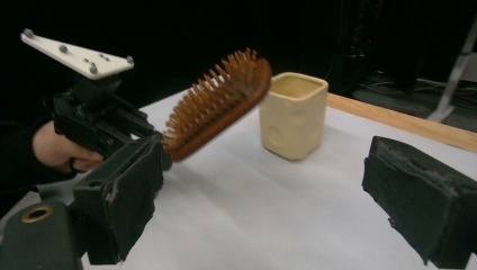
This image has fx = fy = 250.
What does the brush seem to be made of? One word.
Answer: Wood
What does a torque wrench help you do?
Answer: It helps you tighten a bolt or nut to a set torque.
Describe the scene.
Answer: A brown hairbrush is held by a dark hand-held gripper over a white tabletop, near a pale yellow cup-like container. A hand is visible at the left, and two dark gripper fingers reach in from the lower edges. The background is mostly dark.
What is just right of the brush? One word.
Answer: Cup
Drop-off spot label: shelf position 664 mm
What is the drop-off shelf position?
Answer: The drop-off shelf position is 664 mm.
Is the cup seen at (293, 115)'s width under 20 centimeters? Answer in JSON.
Answer: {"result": true}
